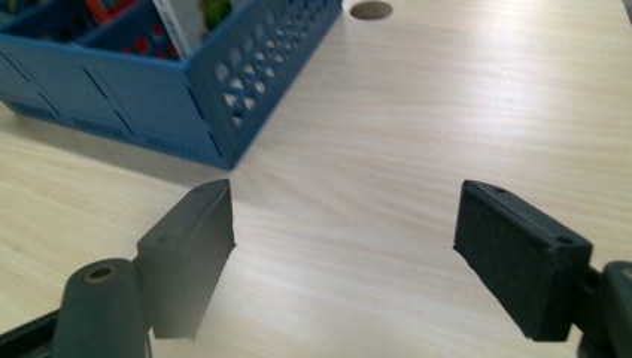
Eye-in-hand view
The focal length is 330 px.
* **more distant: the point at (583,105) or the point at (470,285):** The point at (583,105).
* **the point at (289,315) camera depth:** 6.8 inches.
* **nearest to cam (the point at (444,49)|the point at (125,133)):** The point at (125,133).
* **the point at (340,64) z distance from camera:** 12.1 inches.
